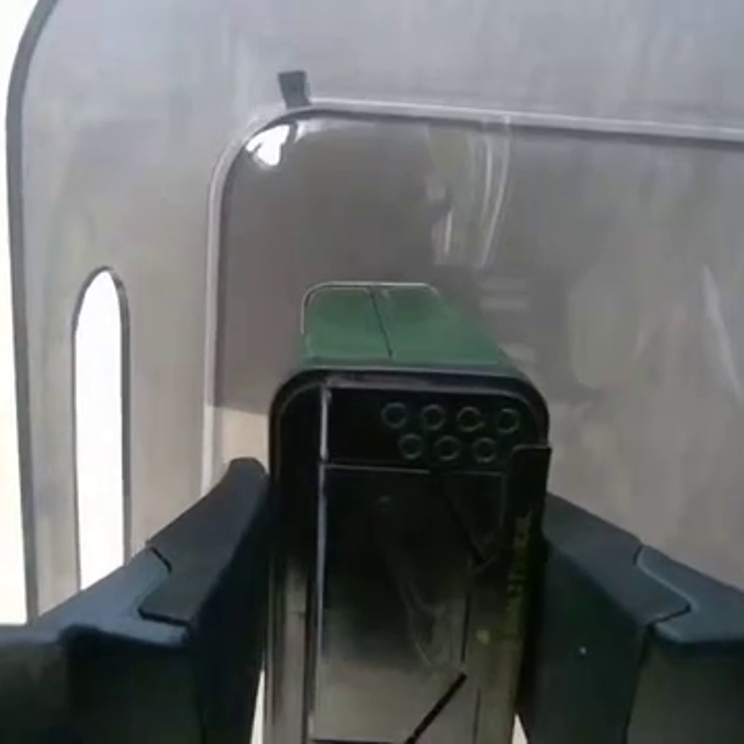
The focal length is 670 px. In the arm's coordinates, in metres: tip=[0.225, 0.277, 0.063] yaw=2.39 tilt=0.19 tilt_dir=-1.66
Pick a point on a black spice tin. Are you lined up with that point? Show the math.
Black spice tin: at (416, 561)
Spot straight below the gripper: (367, 496)
Gap right in the picture ~ 0.006 m
Gap up in the picture ~ 0.003 m
Picture right, in the arm's axes = (cos(yaw), sin(yaw)) = (cos(2.39), sin(2.39)) = (-0.731, 0.683)
Picture up, in the arm's axes = (-sin(yaw), cos(yaw)) = (-0.683, -0.731)
Move = gap right * picture right + gap up * picture up = 0.006 * (-0.731, 0.683) + 0.003 * (-0.683, -0.731) = (-0.006, 0.002) m
New position = tip + move = (0.225, 0.277) + (-0.006, 0.002) = (0.219, 0.279) m
Distance to move = sqrt((-0.006)**2 + 0.002**2) = 0.006 m
Lined up (within 0.02 m)? 0.006 < 0.02, so yes
